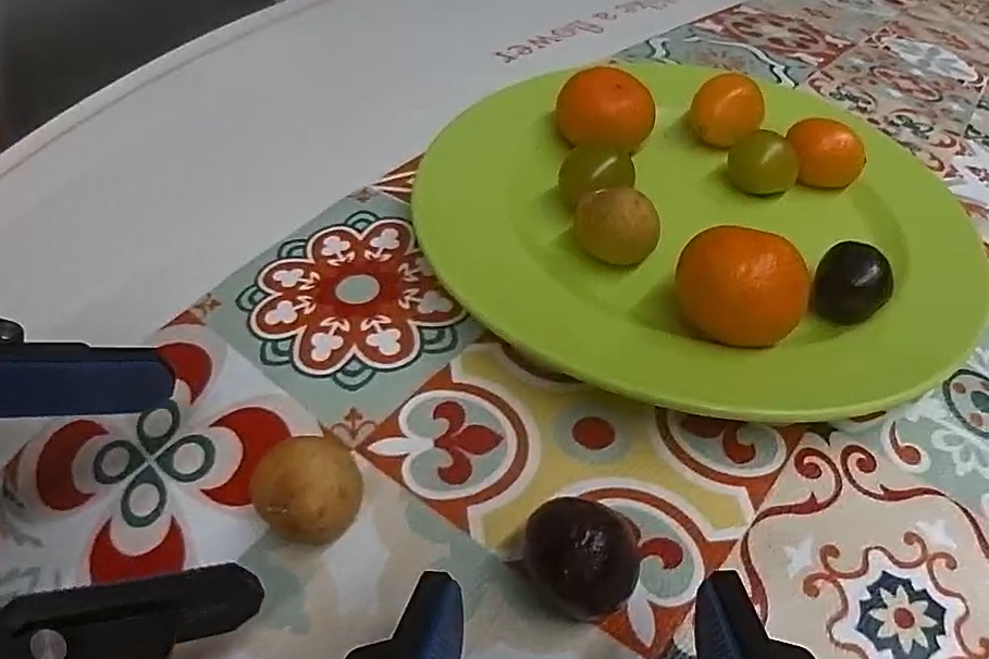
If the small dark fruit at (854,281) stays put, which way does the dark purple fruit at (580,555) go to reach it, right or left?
Right
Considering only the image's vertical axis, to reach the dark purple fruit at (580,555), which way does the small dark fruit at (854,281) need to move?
Down
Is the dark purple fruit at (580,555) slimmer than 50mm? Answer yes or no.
Yes
